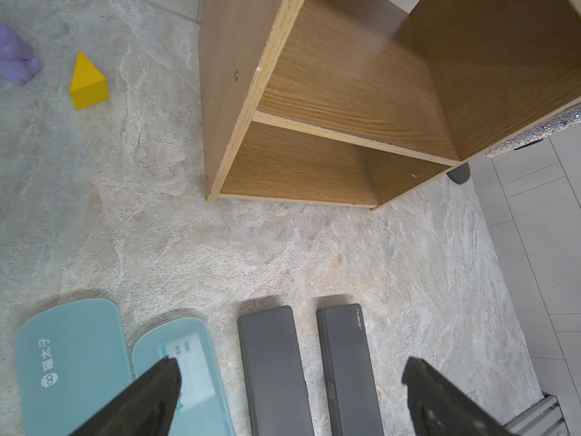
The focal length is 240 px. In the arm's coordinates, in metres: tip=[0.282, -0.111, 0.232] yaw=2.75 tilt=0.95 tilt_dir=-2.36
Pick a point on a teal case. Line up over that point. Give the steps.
Teal case: at (71, 356)
Spot straight below the gripper: (204, 344)
Gap right in the image: about -0.111 m
Gap up in the image: about -0.007 m
Image right, in the arm's axes = (cos(yaw), sin(yaw)) = (cos(2.75), sin(2.75)) = (-0.924, 0.382)
Image up, in the arm's axes = (-sin(yaw), cos(yaw)) = (-0.382, -0.924)
Move = gap right * image right + gap up * image up = -0.111 * (-0.924, 0.382) + (-0.007) * (-0.382, -0.924) = (0.105, -0.036) m
New position = tip + move = (0.282, -0.111) + (0.105, -0.036) = (0.387, -0.147) m
Distance to move = sqrt(0.105^2 + (-0.036)^2) = 0.111 m
Lined up already (within 0.02 m)? 0.111 >= 0.02, so no
